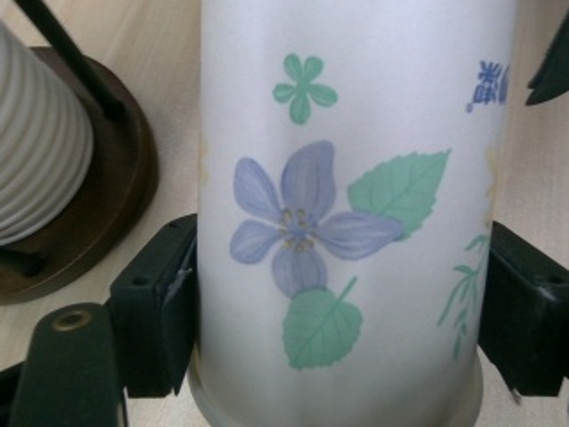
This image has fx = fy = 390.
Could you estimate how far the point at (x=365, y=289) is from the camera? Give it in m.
0.051
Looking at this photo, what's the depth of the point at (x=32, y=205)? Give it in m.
0.128
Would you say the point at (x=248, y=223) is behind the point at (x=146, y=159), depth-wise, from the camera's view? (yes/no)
No.
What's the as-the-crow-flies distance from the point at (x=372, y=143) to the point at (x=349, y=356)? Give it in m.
0.029
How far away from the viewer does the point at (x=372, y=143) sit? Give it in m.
0.048
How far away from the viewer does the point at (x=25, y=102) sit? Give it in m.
0.114
